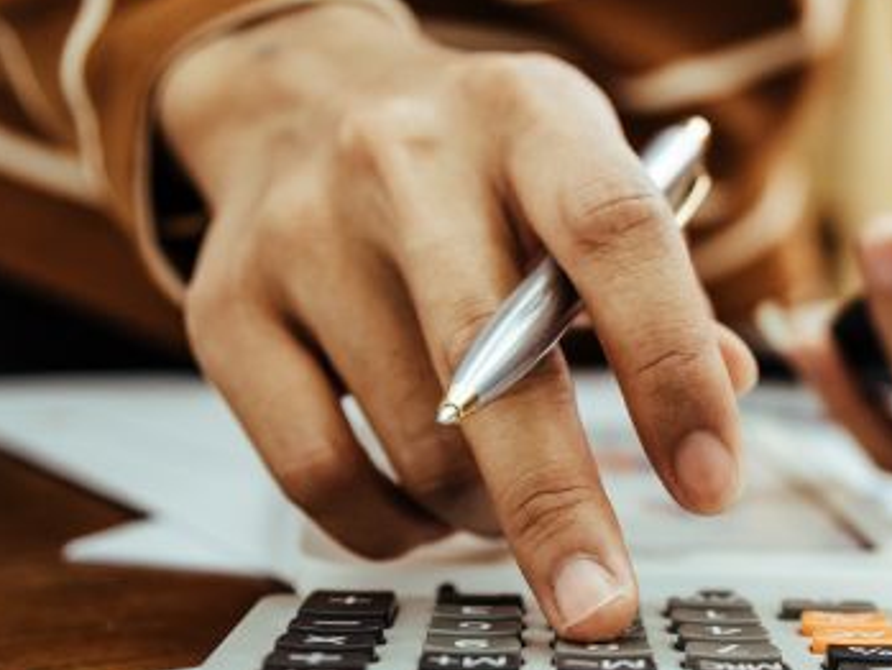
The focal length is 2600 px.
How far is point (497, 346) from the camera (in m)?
0.45
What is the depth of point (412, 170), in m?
0.47
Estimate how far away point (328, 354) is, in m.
0.48
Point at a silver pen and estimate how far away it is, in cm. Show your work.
Position in the image: (555, 290)
Endpoints: (438, 423), (709, 124)
Apparent size = sqrt((709 - 438)^2 + (423 - 124)^2) = 404 px
Physical size: about 7.1 cm
Distance from the camera = focal length * physical size / apparent size = 2600 * 7.1 / 404 = 45.7 cm
